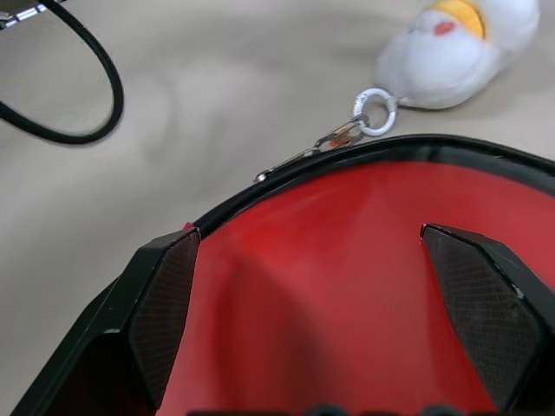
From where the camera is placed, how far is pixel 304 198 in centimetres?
12.6

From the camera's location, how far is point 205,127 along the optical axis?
19.1cm

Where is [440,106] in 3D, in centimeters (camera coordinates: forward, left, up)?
(15.8, -7.8, 4.8)

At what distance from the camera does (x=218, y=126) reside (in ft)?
0.618

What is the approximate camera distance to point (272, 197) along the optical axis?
12.8 cm

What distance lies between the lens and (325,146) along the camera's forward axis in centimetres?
15.9

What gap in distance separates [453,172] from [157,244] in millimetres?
103

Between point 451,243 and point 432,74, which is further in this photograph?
point 432,74

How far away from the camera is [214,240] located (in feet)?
0.386

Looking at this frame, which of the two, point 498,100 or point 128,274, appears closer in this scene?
point 128,274

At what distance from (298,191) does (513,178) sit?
0.075 m

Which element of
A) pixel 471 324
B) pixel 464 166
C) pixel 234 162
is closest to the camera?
pixel 471 324

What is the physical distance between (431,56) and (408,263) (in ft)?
0.341

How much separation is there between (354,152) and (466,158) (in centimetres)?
4.0

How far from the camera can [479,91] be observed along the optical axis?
161mm

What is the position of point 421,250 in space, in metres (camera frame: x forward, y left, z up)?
(0.104, -0.045, -0.013)

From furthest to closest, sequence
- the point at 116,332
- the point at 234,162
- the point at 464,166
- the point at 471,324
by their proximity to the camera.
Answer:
the point at 234,162 → the point at 464,166 → the point at 471,324 → the point at 116,332

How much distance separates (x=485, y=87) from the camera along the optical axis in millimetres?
163

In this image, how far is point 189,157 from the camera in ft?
0.587

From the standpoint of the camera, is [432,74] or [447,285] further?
[432,74]

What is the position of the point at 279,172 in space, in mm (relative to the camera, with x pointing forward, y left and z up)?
(133, -2, 14)

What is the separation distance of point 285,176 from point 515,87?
0.401 ft
